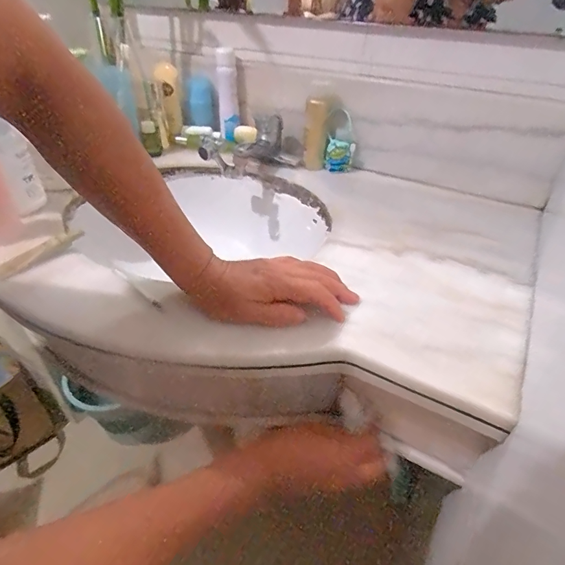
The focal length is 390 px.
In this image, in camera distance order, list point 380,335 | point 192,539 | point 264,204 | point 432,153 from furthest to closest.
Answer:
point 264,204
point 432,153
point 192,539
point 380,335

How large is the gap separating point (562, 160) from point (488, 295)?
29.5 centimetres

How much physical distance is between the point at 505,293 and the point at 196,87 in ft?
2.193

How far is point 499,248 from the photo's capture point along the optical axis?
1.675 ft

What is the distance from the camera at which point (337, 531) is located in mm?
441

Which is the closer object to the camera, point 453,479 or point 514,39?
point 453,479

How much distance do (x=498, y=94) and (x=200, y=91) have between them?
52.9cm

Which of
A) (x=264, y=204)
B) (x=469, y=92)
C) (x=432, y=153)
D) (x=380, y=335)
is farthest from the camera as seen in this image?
(x=264, y=204)

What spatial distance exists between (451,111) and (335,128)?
7.24 inches

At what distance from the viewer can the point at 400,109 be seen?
62.6 centimetres

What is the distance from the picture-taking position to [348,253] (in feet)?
1.590

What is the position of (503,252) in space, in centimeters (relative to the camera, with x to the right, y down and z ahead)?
(28.8, -3.9, 50.3)

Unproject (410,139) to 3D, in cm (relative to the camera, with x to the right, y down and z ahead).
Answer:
(21.2, -23.7, 64.0)

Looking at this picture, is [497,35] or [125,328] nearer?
[125,328]

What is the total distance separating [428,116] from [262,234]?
34.7 centimetres

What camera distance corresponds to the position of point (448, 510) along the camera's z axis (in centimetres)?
40.6

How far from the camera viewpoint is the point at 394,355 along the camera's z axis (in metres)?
0.358

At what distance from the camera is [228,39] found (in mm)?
723

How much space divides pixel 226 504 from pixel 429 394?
0.301m

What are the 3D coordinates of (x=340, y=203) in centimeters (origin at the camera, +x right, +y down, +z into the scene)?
(8.9, -12.0, 59.0)

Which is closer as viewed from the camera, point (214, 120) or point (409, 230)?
point (409, 230)

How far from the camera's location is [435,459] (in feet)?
1.359

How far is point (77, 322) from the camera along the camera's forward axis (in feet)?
1.264
